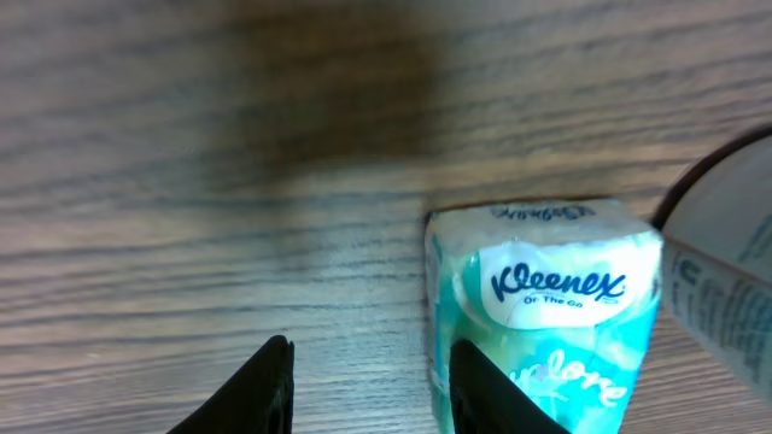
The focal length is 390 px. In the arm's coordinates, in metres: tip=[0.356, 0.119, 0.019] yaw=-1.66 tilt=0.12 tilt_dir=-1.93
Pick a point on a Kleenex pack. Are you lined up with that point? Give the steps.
Kleenex pack: pixel (543, 269)
Going straight down, the gripper lands at: (372, 294)
Offset right in the image ≈ 0.036 m
Offset up in the image ≈ 0.023 m
Image right, in the arm's axes = (cos(yaw), sin(yaw)) = (cos(-1.66), sin(-1.66)) = (-0.089, -0.996)
Image up, in the arm's axes = (-sin(yaw), cos(yaw)) = (0.996, -0.089)
Move = offset right · image right + offset up · image up = 0.036 · (-0.089, -0.996) + 0.023 · (0.996, -0.089) = (0.020, -0.038) m
New position = tip + move = (0.356, 0.119) + (0.020, -0.038) = (0.376, 0.081) m
Length of the move = √(0.020² + (-0.038)²) = 0.043 m
Lined up (within 0.02 m)? 0.043 ≥ 0.02, so no
